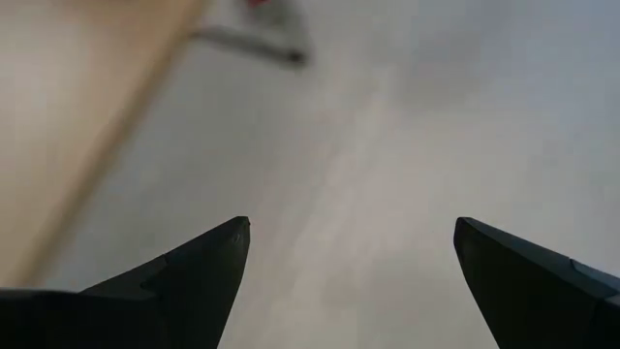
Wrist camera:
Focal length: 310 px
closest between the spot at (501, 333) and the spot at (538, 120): the spot at (501, 333)
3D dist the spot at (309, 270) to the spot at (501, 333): 20.0 cm
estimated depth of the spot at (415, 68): 29.9 cm
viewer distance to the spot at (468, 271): 9.4 cm
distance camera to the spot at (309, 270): 26.9 cm
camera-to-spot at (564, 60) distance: 27.2 cm
